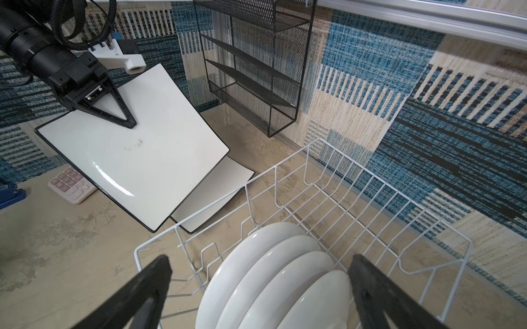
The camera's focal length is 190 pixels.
distance from fingertips to the plate at 299,244 (cm): 16
